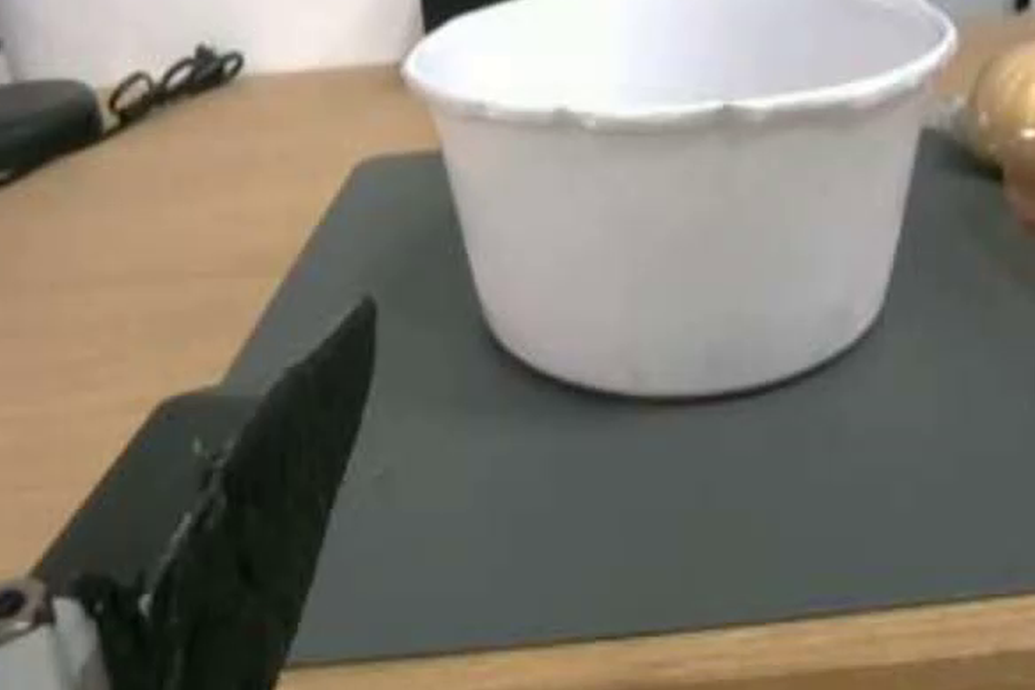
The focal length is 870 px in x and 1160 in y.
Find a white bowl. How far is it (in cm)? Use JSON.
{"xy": [683, 176], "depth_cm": 28.7}
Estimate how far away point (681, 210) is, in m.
0.29
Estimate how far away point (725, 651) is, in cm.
24.2
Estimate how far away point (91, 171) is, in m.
0.61
